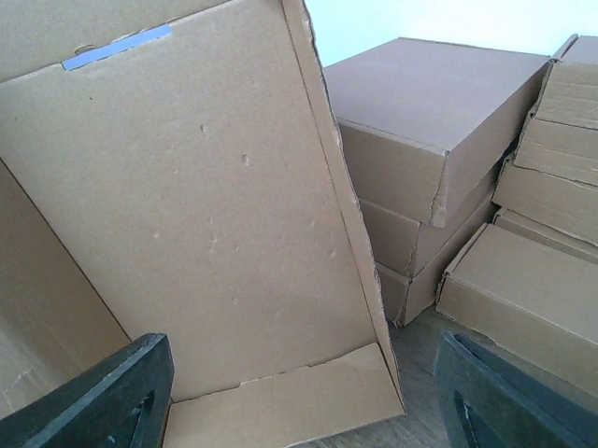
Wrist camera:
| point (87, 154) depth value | 20.6 cm |
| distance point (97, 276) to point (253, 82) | 16.2 cm |
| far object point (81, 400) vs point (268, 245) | Point (268, 245) |
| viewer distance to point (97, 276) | 24.0 cm |
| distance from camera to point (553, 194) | 35.5 cm |
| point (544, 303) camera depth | 29.7 cm |
